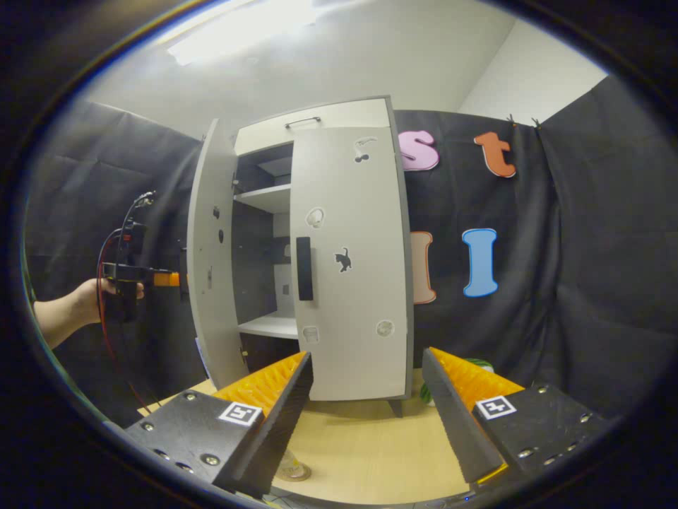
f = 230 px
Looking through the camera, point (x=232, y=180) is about 61 centimeters away.
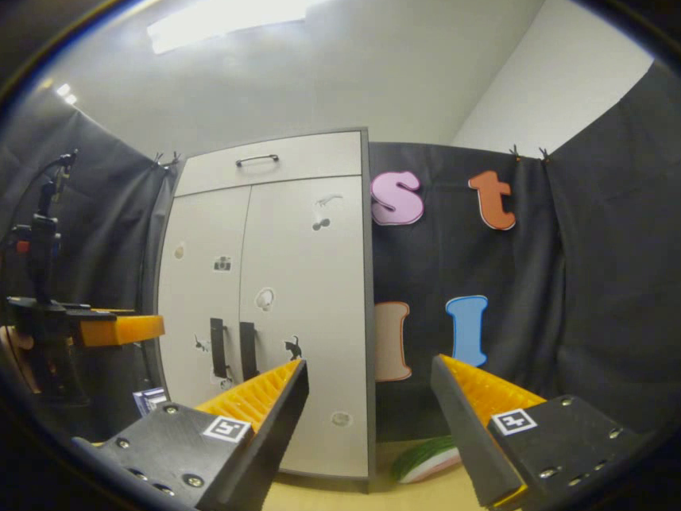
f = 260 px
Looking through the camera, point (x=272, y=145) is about 59 centimeters away.
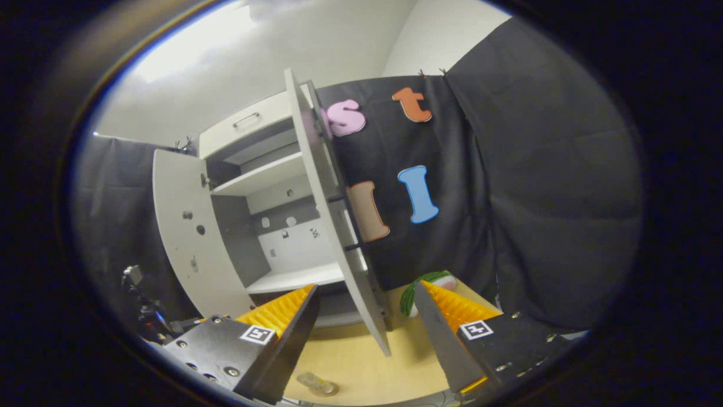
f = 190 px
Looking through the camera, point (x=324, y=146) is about 56 centimeters away.
